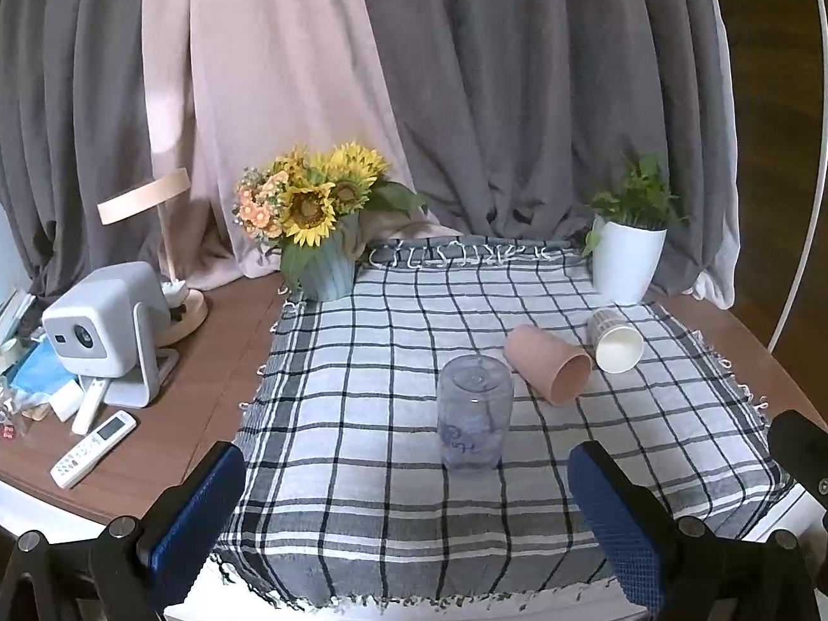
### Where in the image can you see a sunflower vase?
(316, 219)

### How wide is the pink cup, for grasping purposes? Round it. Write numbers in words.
seven centimetres

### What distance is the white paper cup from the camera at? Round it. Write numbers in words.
forty-nine centimetres

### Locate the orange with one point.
not in frame

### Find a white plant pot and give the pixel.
(628, 260)

